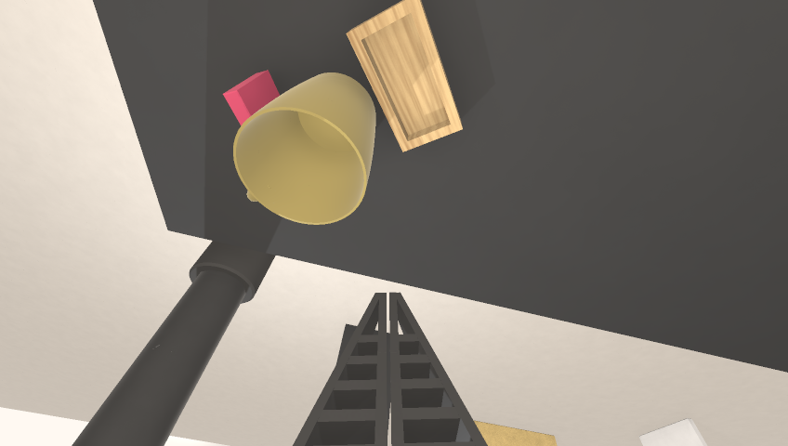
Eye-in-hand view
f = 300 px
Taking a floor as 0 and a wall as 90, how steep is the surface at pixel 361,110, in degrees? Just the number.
86
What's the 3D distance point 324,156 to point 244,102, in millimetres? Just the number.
81
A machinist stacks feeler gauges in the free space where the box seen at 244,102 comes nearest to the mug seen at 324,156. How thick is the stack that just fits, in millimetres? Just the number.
8
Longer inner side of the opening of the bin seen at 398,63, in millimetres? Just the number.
83
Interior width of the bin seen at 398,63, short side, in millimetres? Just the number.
39
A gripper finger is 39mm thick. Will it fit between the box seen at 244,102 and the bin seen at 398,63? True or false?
true
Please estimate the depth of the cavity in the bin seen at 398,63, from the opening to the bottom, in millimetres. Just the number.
13
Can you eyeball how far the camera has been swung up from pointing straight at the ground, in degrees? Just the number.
40
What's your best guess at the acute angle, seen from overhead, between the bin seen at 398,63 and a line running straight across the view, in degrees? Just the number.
65
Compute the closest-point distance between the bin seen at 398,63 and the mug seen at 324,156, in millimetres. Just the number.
8
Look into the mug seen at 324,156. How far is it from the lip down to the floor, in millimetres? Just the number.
97
